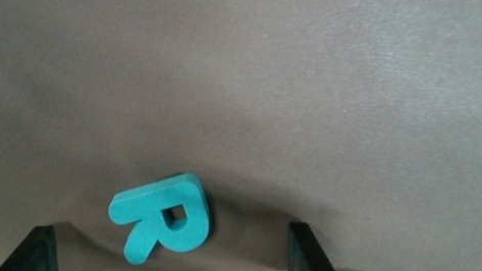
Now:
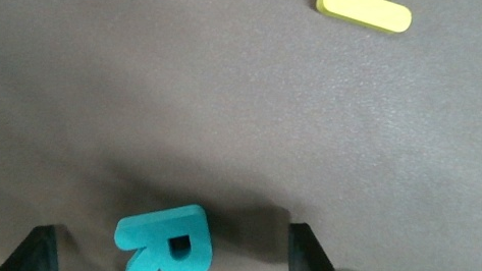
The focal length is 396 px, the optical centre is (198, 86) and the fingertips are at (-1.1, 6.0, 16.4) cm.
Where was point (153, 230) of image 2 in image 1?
[148, 201]
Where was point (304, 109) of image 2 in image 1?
[291, 62]
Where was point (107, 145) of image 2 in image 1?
[108, 131]
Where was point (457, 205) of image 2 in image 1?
[471, 150]
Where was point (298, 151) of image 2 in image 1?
[289, 107]
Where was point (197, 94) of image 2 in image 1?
[176, 59]
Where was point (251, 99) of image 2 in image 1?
[232, 57]
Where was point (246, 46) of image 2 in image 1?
[220, 1]
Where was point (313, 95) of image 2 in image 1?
[299, 45]
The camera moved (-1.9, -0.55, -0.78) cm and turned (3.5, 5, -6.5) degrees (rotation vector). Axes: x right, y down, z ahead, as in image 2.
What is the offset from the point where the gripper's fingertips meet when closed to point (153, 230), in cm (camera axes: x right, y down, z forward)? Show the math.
Same point in image 1: (148, 201)
Lens distortion: small
With the camera's turn undone = (148, 201) rotated by (-3.5, -5, 6.5) degrees = (96, 221)
Parallax in x = 96 - 153 = -57 px
Pixels from centre = 96 - 198 = -102 px
Depth = (focal length * move right - pixels from centre * move ahead) / parallax = (396 * (-1.9) - (-102) * (-0.78)) / (-57) = (-752.4 - 79.56) / (-57) = -831.96 / (-57) = 14.6 cm
Right of the camera = (x - centre x) * depth / focal length = (153 - 198) * 14.6 / 396 = -1.7 cm
Down from the camera = (y - centre y) * depth / focal length = (230 - 86) * 14.6 / 396 = 5.3 cm
From the fingertips = (right, down, depth) - fingertips = (-1.7, 5.3, 14.6) - (-1.1, 6.0, 16.4) = (-0.6, -0.7, -1.8) cm
Between the fingers? yes
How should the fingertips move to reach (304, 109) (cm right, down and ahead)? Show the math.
Same point in image 1: (291, 62)
Lens distortion: small
With the camera's turn undone = (291, 62) rotated by (-3.5, -5, 6.5) degrees = (256, 95)
Parallax in x = 256 - 304 = -48 px
Pixels from centre = 256 - 198 = 58 px
Depth = (focal length * move right - pixels from centre * move ahead) / parallax = (396 * (-1.9) - 58 * (-0.78)) / (-48) = (-752.4 - (-45.24)) / (-48) = -707.16 / (-48) = 14.7 cm
Right of the camera = (x - centre x) * depth / focal length = (304 - 198) * 14.7 / 396 = 3.9 cm
Down from the camera = (y - centre y) * depth / focal length = (109 - 86) * 14.7 / 396 = 0.9 cm
From the fingertips = (right, down, depth) - fingertips = (3.9, 0.9, 14.7) - (-1.1, 6.0, 16.4) = (5.0, -5.1, -1.7) cm
Between the fingers? no
